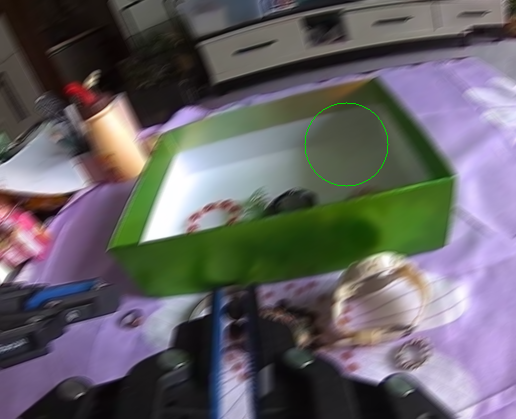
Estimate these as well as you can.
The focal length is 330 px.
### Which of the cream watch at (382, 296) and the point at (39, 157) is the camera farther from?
The point at (39, 157) is deeper.

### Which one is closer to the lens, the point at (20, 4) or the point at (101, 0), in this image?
The point at (20, 4).

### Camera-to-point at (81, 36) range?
Its depth is about 2.83 m.

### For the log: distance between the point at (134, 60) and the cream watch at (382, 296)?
It comes to 2.03 m.

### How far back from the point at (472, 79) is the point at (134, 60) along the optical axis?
Just about 1.35 m.

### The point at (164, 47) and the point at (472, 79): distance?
The distance is about 1.82 m.

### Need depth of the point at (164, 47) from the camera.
1.79 m.

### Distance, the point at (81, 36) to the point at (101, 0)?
roughly 0.50 m

